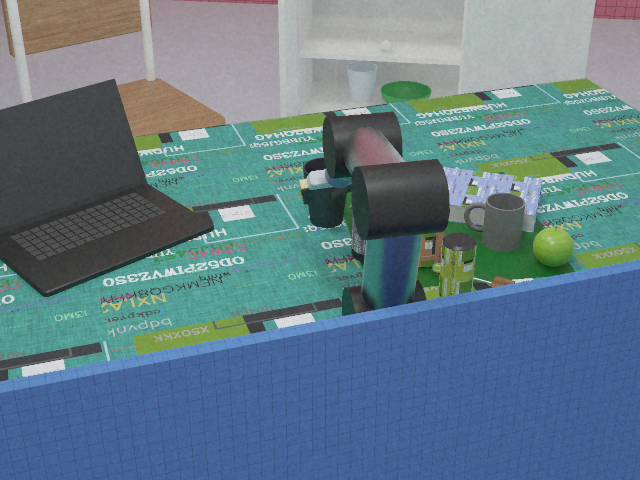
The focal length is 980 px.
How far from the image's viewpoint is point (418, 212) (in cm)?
114.8

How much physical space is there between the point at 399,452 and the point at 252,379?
0.251 metres

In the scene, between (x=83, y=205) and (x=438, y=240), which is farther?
(x=83, y=205)

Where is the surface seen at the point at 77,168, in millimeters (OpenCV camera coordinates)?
(-462, -136, 1863)

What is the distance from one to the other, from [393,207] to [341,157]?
25.8cm

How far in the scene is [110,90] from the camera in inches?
74.96

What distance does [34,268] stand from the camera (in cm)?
167.0

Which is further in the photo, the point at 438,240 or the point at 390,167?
the point at 438,240

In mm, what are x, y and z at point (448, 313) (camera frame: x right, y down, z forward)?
(154, 88, 1168)

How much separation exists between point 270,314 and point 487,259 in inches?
16.18

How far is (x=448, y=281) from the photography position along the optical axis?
59.99 inches

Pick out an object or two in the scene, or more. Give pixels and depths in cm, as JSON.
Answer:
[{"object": "laptop", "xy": [80, 192], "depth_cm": 186.6}, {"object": "mug", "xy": [500, 221], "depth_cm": 171.3}]

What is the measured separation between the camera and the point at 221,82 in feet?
13.632

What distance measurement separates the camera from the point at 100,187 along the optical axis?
6.205 feet

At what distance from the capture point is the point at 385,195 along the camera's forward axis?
1.137 meters

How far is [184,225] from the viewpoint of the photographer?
5.907ft

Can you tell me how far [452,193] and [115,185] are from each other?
0.654m

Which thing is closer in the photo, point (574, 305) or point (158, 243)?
point (574, 305)
